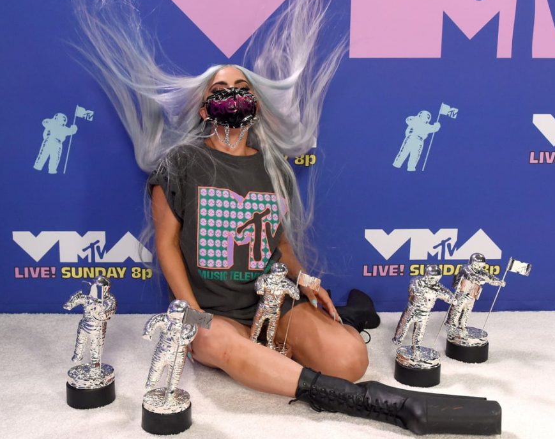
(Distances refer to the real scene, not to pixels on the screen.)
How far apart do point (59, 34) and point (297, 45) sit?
28.4 inches

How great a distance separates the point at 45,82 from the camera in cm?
185

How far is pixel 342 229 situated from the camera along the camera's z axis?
2014 mm

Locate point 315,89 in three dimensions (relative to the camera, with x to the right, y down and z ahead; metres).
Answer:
(0.12, -0.41, 1.88)

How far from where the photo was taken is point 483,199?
2.03 meters

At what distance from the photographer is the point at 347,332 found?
1.63 metres

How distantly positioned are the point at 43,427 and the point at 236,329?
51cm

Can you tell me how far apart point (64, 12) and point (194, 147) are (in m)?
0.58

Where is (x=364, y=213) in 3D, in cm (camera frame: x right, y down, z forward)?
(29, -2, 201)

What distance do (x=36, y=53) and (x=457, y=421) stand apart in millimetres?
1556

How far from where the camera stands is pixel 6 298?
198cm

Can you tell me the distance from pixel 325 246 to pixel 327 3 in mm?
773

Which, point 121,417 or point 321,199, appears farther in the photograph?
point 321,199

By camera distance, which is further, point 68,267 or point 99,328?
point 68,267

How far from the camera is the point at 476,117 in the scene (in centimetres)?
197

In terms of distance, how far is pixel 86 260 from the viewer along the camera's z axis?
1.97m

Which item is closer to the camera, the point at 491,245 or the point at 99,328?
the point at 99,328

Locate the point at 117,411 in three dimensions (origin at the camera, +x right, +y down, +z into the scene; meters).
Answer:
(-0.37, 0.45, 1.40)

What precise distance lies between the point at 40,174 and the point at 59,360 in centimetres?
60

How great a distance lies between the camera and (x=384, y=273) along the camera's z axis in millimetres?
2054

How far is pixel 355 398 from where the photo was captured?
139 cm
